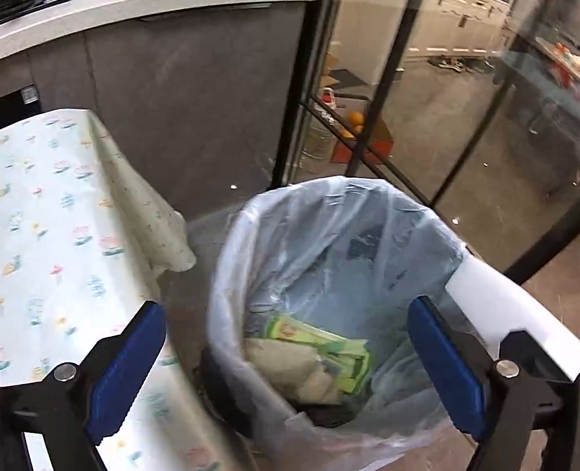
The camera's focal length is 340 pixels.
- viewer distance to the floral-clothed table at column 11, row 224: 23 centimetres
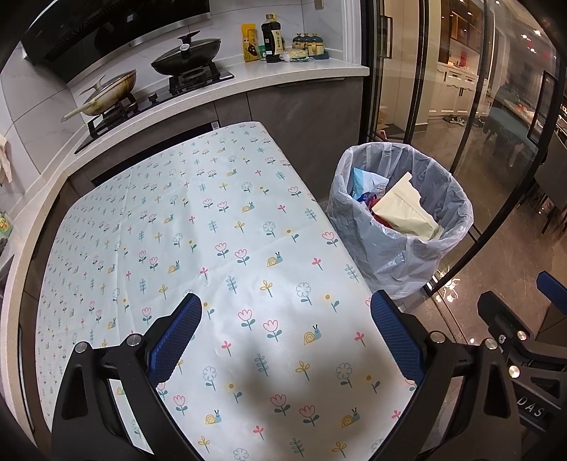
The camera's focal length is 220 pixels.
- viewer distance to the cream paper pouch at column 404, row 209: 34 centimetres
